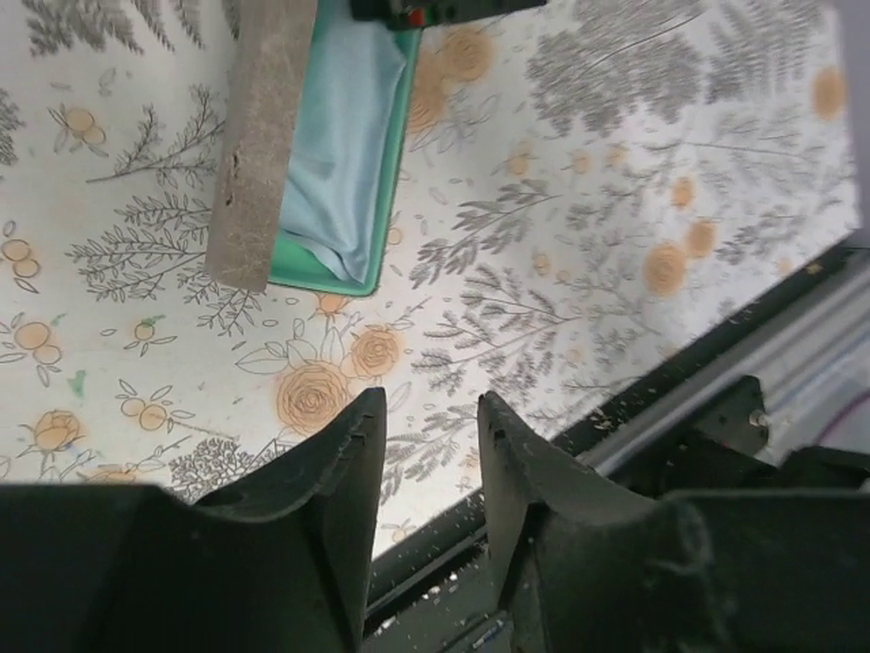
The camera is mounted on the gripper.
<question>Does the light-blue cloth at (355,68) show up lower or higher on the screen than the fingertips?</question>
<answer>In the frame, the light-blue cloth at (355,68) appears higher than the fingertips.</answer>
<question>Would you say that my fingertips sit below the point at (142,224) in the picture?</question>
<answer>Yes.</answer>
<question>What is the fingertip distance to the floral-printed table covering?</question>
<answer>It's 27.0 centimetres.</answer>
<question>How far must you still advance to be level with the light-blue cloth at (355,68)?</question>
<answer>Estimated 18.5 centimetres.</answer>
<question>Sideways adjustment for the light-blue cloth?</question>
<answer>It's 4.0 centimetres left.</answer>
